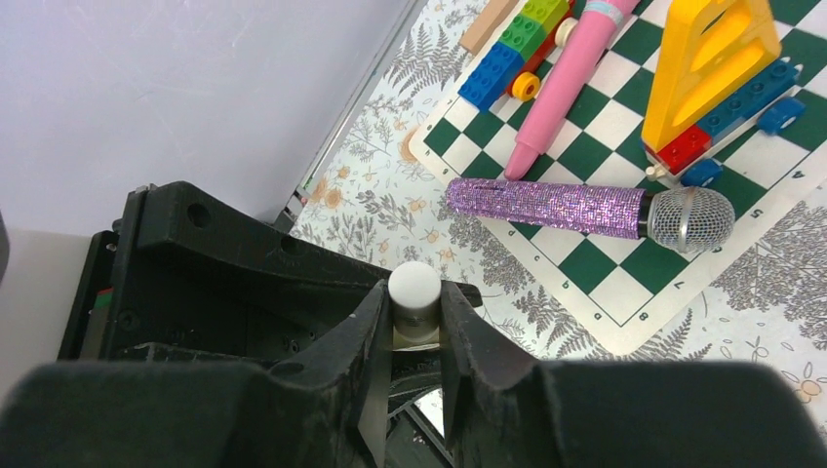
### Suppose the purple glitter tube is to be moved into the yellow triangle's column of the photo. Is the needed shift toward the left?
no

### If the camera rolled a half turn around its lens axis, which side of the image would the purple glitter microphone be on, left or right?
left

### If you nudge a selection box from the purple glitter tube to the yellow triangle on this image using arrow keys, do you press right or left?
right

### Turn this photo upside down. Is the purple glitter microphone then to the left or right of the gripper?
left

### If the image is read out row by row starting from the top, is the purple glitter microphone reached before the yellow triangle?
no

